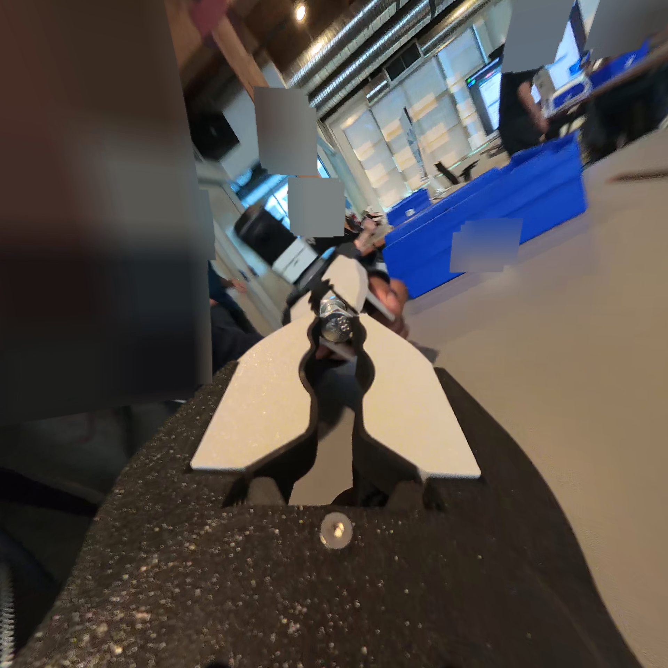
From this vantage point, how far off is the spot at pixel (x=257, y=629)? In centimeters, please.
3.9
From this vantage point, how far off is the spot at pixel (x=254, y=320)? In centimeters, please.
325.6
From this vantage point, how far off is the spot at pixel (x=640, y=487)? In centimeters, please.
12.3
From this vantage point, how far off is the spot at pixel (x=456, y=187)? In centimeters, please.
199.6
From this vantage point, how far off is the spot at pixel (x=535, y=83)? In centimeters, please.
261.6
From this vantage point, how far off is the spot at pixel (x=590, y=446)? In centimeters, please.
14.7
